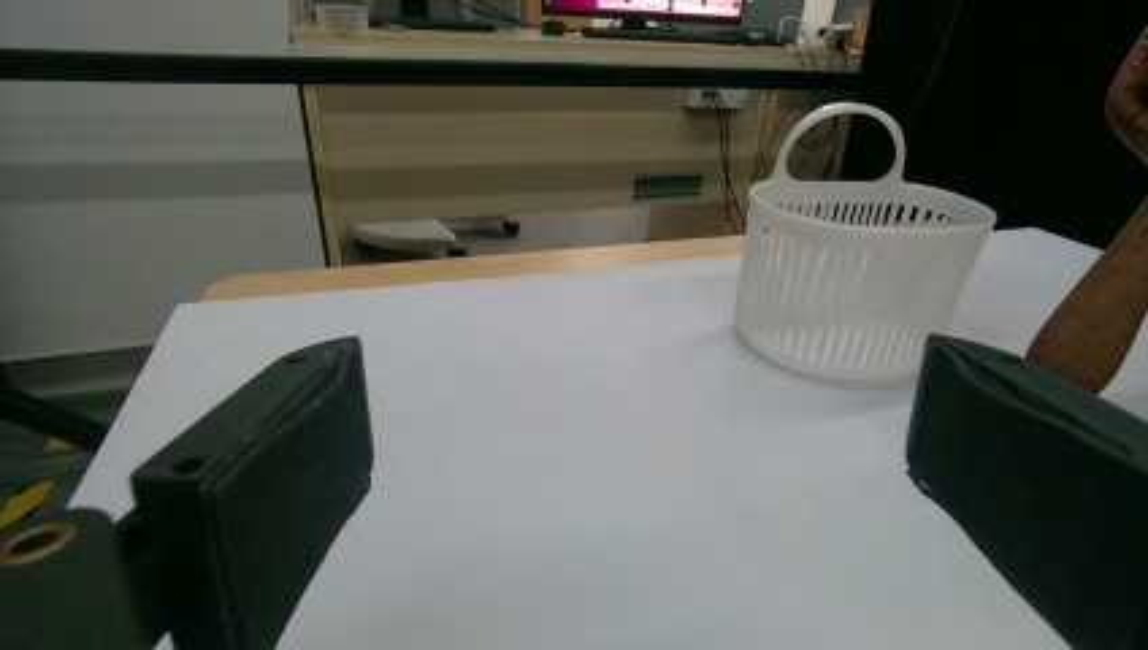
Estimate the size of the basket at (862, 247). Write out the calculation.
Real size: about 12.3 cm
Edges: (750, 202), (958, 295)
Size in the image = sqrt((958 - 750)^2 + (295 - 202)^2) = 228 px
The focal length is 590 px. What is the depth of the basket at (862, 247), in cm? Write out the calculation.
Depth = focal length * real size / size in the image = 590 * 12.3 / 228 = 31.8 cm
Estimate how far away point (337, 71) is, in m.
0.96
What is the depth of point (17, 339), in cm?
123.1
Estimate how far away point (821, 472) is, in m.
0.27
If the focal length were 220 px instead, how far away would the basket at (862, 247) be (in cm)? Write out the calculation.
Depth = focal length * real size / size in the image = 220 * 12.3 / 228 = 11.9 cm
